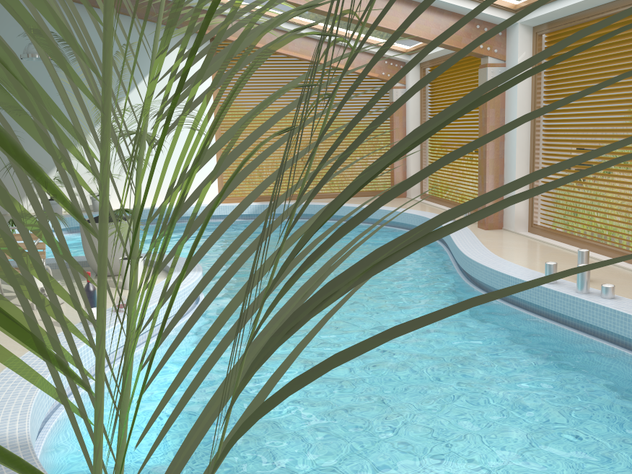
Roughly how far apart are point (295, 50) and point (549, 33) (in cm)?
616

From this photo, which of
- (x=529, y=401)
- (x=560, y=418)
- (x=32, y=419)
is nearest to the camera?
(x=32, y=419)

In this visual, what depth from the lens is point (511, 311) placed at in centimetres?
648

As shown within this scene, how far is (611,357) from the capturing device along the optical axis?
512 centimetres

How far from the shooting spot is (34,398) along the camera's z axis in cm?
388

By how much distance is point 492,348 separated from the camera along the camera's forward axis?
5434 mm

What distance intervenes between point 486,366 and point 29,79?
5.09 metres

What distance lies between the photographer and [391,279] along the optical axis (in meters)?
8.00

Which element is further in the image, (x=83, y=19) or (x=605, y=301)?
(x=83, y=19)

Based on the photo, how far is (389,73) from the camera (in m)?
14.3

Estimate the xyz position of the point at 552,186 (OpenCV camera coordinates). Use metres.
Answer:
(0.08, -0.02, 0.21)

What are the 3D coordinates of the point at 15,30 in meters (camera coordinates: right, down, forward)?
(-6.13, -4.21, 13.21)

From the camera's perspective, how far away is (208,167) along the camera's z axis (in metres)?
14.3

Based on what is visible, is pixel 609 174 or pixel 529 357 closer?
pixel 529 357

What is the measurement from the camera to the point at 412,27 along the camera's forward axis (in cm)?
923

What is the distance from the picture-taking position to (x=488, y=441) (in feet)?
12.6

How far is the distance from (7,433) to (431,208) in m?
10.2

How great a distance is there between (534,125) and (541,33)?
4.25 ft

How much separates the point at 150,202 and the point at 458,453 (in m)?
11.6

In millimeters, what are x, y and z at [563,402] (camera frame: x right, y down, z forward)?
(1684, 1131, 4321)

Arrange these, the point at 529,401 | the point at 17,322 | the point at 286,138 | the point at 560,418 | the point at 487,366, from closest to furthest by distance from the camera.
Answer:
the point at 17,322, the point at 286,138, the point at 560,418, the point at 529,401, the point at 487,366

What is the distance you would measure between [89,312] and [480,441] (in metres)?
3.55

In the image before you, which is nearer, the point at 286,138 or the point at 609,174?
the point at 286,138
